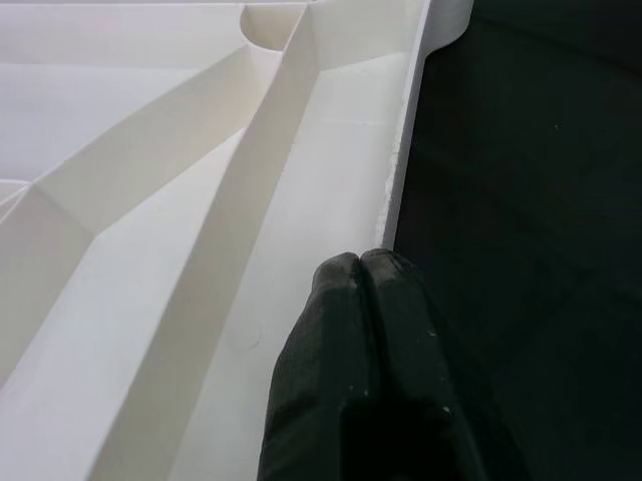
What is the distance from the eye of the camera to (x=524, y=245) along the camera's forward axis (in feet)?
0.583

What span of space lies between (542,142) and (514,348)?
4.35 inches

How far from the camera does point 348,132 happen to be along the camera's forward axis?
205mm

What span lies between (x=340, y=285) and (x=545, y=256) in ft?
0.451

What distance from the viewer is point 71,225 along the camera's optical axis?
18.1 cm

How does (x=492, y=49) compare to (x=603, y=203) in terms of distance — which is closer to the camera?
(x=603, y=203)

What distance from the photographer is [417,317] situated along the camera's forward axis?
0.204ft

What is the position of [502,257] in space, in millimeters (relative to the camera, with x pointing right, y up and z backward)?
(76, -8, -176)

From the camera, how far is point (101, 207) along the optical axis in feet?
0.616

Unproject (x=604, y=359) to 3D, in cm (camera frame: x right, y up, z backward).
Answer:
(10.3, -4.4, -15.0)

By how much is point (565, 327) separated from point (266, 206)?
0.132m

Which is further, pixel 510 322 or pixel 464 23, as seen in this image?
pixel 464 23

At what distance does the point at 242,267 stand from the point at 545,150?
6.24 inches

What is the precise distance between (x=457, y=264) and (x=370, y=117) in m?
0.087

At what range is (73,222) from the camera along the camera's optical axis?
0.594ft

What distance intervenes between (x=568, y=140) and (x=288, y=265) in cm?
15.5

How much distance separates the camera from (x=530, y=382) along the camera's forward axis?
0.150m

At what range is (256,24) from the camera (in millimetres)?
219

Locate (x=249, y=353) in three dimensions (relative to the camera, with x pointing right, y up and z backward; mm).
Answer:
(-27, -41, -148)

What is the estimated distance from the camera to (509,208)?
18.8 cm
